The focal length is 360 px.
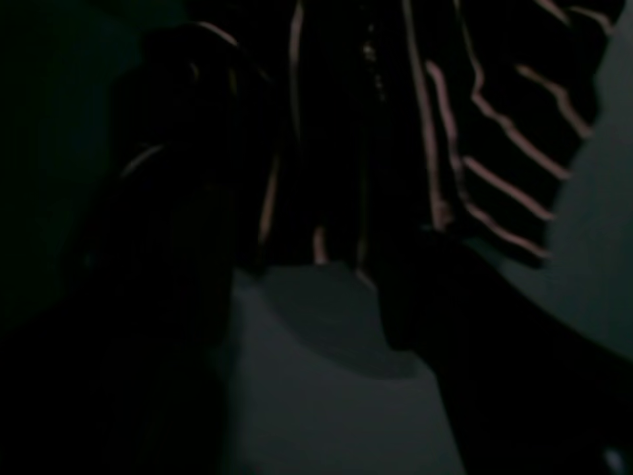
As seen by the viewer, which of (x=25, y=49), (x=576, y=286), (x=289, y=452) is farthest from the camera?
(x=576, y=286)

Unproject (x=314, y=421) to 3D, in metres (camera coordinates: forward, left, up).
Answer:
(0.155, 0.001, -0.079)

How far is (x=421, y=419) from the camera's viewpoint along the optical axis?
184mm

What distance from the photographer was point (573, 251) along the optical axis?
0.823 feet

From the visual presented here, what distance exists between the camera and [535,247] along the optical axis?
21.5cm

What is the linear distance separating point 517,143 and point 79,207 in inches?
8.39

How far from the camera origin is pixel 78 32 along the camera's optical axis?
11.5 cm

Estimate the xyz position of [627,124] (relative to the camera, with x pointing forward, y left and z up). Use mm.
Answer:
(287, -239, 87)

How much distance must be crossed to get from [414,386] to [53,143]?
0.602 feet

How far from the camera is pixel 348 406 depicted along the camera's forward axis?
16.4 centimetres

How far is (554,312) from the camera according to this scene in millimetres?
241

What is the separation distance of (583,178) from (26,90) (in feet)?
1.023

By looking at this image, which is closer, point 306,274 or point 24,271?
point 24,271

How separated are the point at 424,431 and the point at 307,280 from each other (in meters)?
0.105

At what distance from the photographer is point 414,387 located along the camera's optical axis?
0.598 feet

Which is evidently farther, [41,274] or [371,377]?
[371,377]

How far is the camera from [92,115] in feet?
0.385

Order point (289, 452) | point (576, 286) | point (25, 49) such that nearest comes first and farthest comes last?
point (25, 49), point (289, 452), point (576, 286)

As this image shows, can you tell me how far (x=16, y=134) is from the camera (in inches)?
4.26

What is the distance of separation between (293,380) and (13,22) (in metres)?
0.159

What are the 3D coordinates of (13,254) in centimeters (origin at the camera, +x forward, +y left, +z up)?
(10.8, 9.5, -0.6)

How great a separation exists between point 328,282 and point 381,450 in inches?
3.39

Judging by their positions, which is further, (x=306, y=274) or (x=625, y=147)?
(x=625, y=147)
